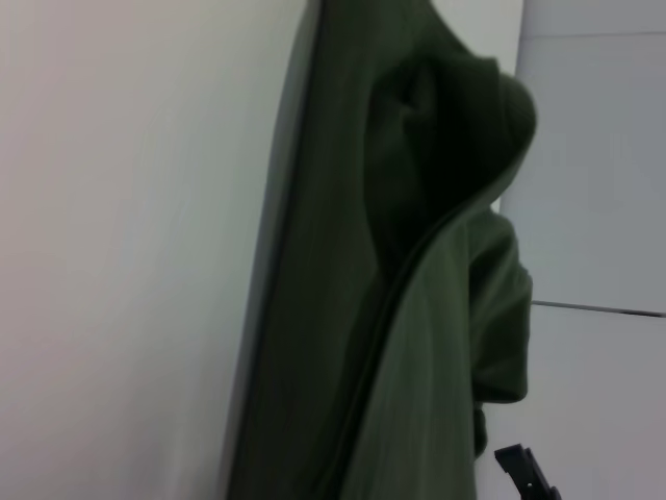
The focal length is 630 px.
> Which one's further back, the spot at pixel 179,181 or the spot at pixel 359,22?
The spot at pixel 359,22.
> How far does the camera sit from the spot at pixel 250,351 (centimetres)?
About 20.4 centimetres.
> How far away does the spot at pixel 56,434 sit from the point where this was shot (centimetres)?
About 13.0 centimetres.
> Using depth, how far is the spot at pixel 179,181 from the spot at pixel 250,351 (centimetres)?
About 6.6 centimetres.
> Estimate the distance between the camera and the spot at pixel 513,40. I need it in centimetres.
About 84.3 centimetres.
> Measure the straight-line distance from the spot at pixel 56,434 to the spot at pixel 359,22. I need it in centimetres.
About 16.6 centimetres.
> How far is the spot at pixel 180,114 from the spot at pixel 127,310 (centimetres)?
About 5.2 centimetres.
